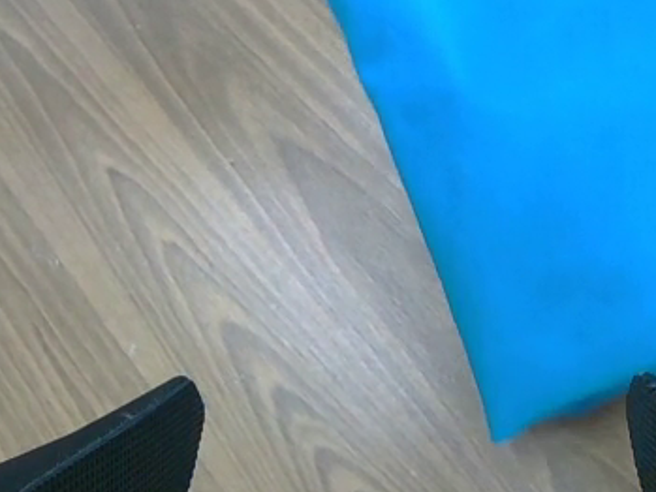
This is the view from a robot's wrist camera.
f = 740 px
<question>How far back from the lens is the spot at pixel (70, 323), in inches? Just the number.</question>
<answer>13.4</answer>
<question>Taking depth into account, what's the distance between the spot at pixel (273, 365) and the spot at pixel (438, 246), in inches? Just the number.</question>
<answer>3.3</answer>
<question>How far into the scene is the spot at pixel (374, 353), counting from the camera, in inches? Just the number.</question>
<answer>10.8</answer>
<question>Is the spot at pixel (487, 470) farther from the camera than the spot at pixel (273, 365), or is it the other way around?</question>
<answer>spot at pixel (273, 365)</answer>
